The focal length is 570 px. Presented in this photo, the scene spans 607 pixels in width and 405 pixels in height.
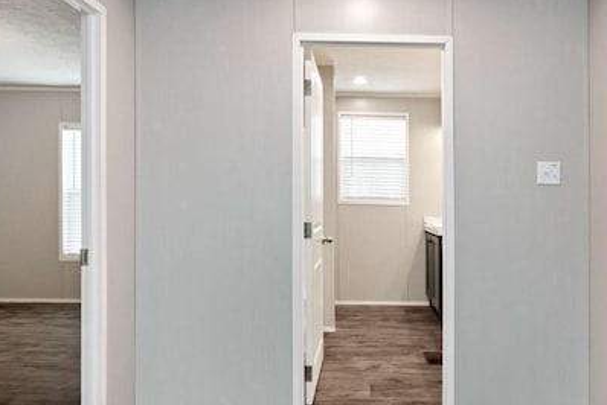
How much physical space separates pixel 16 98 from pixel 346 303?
479 centimetres

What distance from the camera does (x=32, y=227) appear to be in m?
7.46

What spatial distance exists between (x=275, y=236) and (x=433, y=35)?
4.70 feet

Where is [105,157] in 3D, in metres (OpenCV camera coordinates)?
(-0.96, -0.22, 2.94)

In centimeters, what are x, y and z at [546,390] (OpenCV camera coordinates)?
(135, 105, 304)

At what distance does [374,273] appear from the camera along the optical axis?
6725mm

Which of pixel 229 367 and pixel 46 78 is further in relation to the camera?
pixel 46 78

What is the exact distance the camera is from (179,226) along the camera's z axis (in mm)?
3255

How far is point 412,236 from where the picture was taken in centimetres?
670

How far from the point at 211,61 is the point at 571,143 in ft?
6.75

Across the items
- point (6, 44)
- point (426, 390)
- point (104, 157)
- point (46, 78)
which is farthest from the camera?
point (46, 78)

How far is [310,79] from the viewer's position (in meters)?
3.35

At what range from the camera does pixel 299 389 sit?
3.19 m

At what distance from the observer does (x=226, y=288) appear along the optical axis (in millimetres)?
3223

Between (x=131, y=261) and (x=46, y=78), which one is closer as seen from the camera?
(x=131, y=261)

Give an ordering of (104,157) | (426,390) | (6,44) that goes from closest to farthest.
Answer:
(104,157) → (426,390) → (6,44)

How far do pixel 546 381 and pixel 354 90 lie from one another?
14.1 ft

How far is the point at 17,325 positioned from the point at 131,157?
12.6ft

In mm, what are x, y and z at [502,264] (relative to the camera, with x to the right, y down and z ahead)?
(1110, 345, 3063)

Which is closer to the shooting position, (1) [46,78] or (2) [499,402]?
(2) [499,402]

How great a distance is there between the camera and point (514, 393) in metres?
3.05

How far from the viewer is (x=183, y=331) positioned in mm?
3248

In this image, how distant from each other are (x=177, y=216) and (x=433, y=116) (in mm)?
4278
